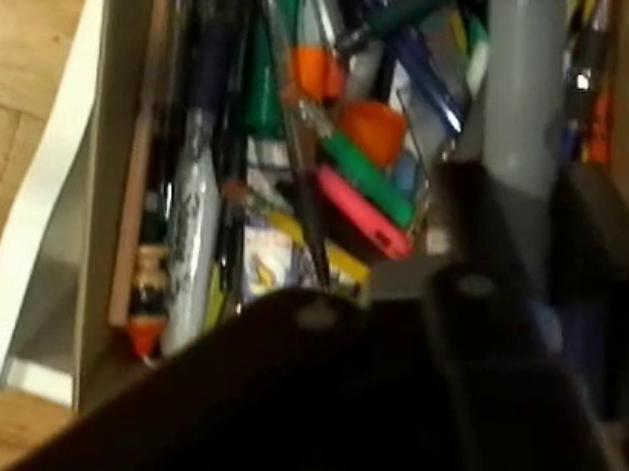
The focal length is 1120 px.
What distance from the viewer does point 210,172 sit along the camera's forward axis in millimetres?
431

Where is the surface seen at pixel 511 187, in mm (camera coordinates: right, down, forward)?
(28, -7, 158)

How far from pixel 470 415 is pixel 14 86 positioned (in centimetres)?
89.3

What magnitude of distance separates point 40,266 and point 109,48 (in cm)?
13.1

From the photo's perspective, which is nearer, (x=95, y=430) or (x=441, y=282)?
(x=95, y=430)

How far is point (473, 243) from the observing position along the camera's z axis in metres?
0.142

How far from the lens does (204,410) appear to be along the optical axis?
0.351 ft

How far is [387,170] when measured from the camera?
0.440 meters

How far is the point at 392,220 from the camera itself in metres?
0.434

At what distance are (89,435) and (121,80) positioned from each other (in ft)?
1.022

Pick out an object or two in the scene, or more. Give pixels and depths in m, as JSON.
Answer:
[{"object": "slim marker", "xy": [525, 55], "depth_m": 0.157}]

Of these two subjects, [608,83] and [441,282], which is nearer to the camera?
[441,282]

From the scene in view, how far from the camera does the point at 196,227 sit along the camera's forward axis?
1.439 feet

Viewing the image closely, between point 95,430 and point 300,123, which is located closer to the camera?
point 95,430

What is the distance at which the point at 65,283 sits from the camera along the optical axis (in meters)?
0.529

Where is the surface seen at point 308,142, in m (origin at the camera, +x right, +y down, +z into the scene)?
(-0.002, -0.035, 0.421)

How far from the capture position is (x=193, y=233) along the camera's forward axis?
0.439 m

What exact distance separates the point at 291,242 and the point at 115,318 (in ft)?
0.243
